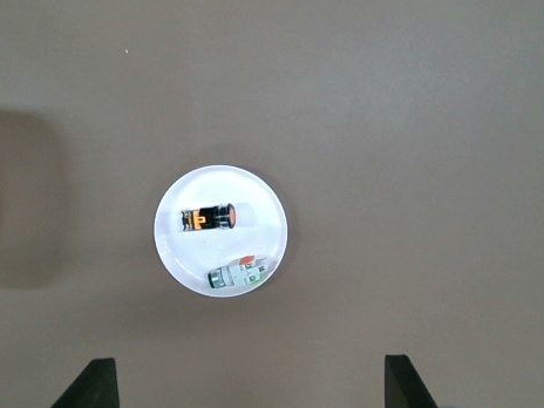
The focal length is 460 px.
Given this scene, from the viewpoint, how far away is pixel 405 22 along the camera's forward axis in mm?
599

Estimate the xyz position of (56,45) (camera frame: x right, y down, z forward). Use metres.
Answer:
(-0.298, -0.220, 0.628)

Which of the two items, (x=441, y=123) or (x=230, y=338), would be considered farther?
(x=230, y=338)

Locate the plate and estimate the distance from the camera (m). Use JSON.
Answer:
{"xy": [260, 210], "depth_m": 0.634}

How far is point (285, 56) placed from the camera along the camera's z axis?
2.010 feet

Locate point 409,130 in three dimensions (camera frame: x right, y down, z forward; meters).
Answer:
(0.188, -0.100, 0.614)

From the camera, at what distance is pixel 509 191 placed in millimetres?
616

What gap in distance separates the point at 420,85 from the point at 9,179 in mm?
591

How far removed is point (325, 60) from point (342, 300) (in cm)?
33.5

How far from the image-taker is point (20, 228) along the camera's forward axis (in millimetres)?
659

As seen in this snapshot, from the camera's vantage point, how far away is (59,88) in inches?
24.96

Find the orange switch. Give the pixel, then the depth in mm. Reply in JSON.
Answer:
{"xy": [209, 218], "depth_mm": 605}

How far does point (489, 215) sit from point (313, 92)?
29.7 cm

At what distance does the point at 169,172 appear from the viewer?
63.9cm

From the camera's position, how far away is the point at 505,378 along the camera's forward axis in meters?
0.645

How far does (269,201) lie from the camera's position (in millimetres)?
628

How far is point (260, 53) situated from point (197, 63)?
0.088 metres

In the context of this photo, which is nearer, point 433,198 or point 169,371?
point 433,198
